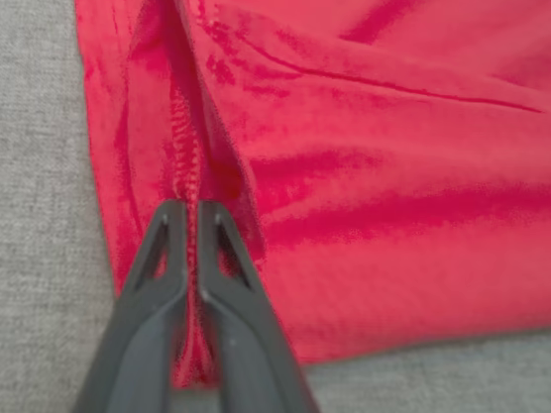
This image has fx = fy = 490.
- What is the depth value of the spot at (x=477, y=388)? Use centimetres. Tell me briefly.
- About 12.1 cm from the camera.
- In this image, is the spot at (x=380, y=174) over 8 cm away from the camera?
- yep
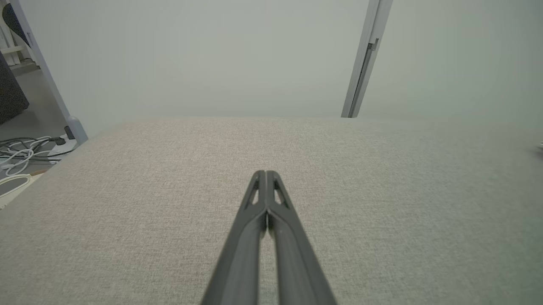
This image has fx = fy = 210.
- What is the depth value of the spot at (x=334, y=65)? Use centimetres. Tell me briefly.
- About 66.0 cm from the camera.
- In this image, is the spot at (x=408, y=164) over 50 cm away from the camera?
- nope
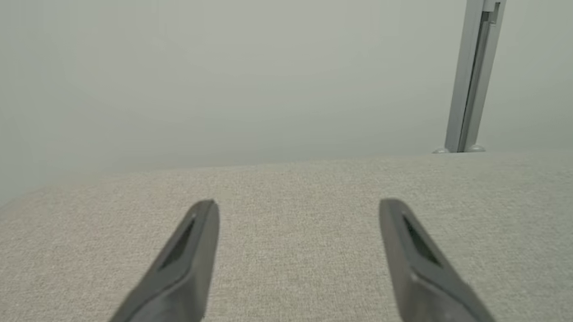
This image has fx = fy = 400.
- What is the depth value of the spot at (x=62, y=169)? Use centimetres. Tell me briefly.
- About 77.4 cm from the camera.
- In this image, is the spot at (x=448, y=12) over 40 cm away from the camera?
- yep
